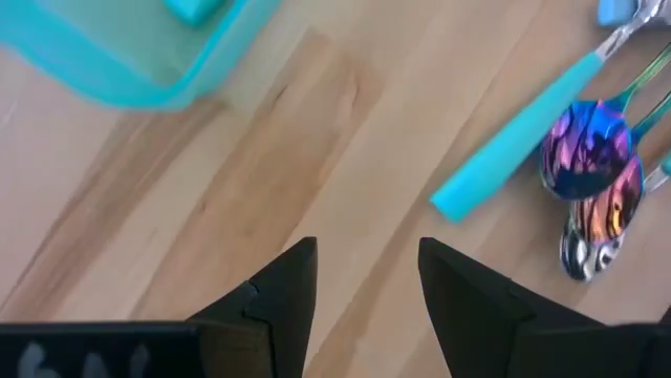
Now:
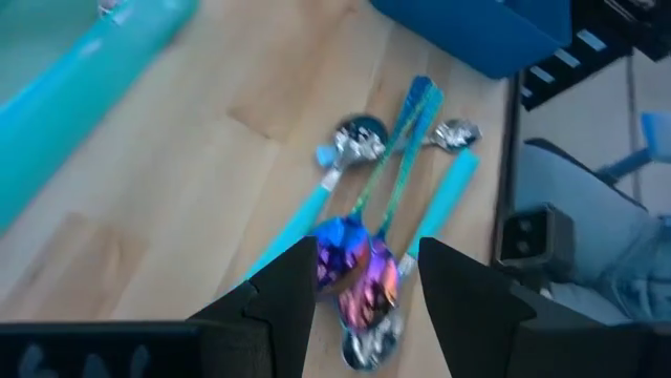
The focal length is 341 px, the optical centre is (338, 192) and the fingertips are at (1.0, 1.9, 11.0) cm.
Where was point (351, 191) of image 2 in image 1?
[630, 66]
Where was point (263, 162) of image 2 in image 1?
[525, 10]
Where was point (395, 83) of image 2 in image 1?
out of view
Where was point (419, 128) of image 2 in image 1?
out of view
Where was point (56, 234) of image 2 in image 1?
[297, 52]
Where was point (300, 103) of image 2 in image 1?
out of view
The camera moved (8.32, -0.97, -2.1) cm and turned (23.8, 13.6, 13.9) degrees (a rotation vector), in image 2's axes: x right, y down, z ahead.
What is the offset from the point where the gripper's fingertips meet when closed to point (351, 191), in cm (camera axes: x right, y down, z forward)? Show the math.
Same point in image 1: (630, 66)
Lens distortion: small
With the camera's turn undone = (630, 66) rotated by (-23.8, -13.6, -13.9) degrees = (481, 176)
Parallax in x = 481 - 351 = 130 px
Pixels from centre = 481 - 338 = 143 px
Depth = (focal length * move right - pixels from centre * move ahead) / parallax = (341 * 8.32 - 143 * (-2.1)) / 130 = (2837.12 - (-300.3)) / 130 = 3137.42 / 130 = 24.1 cm
Right of the camera = (x - centre x) * depth / focal length = (351 - 338) * 24.1 / 341 = 0.9 cm
Down from the camera = (y - centre y) * depth / focal length = (191 - 192) * 24.1 / 341 = -0.1 cm
From the fingertips = (right, down, depth) - fingertips = (0.9, -0.1, 24.1) - (1.0, 1.9, 11.0) = (-0.1, -2.0, 13.1) cm
Between the fingers? no
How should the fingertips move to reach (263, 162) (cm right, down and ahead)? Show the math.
Same point in image 1: (525, 10)
Lens distortion: small
With the camera's turn undone = (525, 10) rotated by (-23.8, -13.6, -13.9) degrees = (391, 151)
Parallax in x = 391 - 263 = 128 px
Pixels from centre = 391 - 338 = 53 px
Depth = (focal length * move right - pixels from centre * move ahead) / parallax = (341 * 8.32 - 53 * (-2.1)) / 128 = (2837.12 - (-111.3)) / 128 = 2948.42 / 128 = 23.0 cm
Right of the camera = (x - centre x) * depth / focal length = (263 - 338) * 23.0 / 341 = -5.1 cm
Down from the camera = (y - centre y) * depth / focal length = (162 - 192) * 23.0 / 341 = -2.0 cm
From the fingertips = (right, down, depth) - fingertips = (-5.1, -2.0, 23.0) - (1.0, 1.9, 11.0) = (-6.1, -3.9, 12.0) cm
Between the fingers? no
